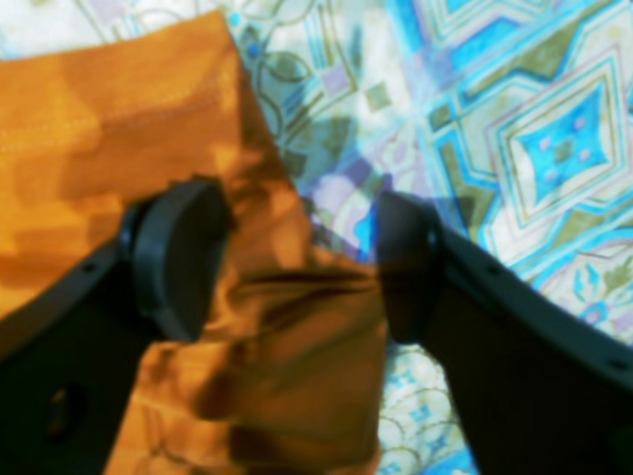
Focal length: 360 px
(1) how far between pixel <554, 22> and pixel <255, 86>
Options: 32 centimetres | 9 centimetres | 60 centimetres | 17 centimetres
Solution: 9 centimetres
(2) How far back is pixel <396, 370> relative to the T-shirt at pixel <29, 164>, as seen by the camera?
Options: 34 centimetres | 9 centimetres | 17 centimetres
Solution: 9 centimetres
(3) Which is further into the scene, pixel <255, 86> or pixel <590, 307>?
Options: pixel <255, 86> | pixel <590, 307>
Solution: pixel <590, 307>
